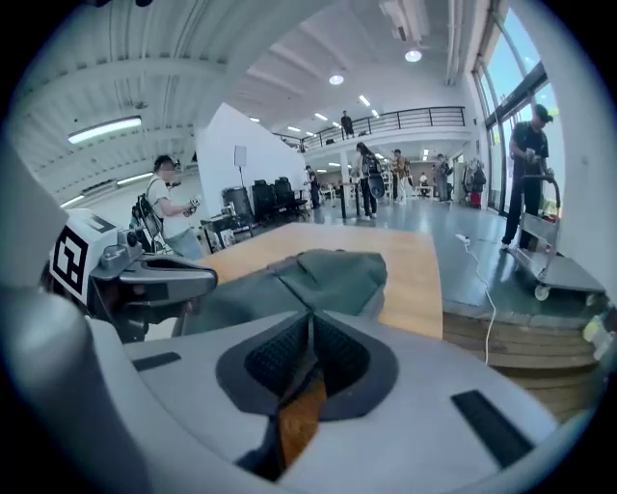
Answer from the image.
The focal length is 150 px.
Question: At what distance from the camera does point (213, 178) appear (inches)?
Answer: 108.6 inches

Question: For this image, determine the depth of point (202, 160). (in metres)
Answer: 2.438 metres

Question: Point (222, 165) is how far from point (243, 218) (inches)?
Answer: 85.6 inches

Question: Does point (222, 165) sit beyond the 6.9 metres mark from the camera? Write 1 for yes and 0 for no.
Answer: 0

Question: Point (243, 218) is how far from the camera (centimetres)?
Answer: 184.1 centimetres

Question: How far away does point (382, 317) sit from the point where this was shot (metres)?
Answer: 0.267 metres

